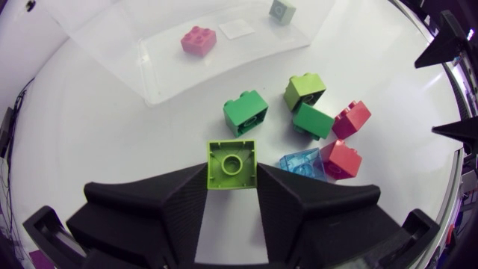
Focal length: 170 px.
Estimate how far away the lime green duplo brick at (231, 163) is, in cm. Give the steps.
Real span ≈ 3.1 cm
Edges: (231, 140), (231, 188)
Apparent span = 188 - 140 = 48 px
Depth = focal length · real span / apparent span = 170 · 3.1 / 48 = 11.0 cm
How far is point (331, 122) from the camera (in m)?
0.12
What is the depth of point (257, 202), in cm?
13.2
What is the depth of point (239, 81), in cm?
17.9
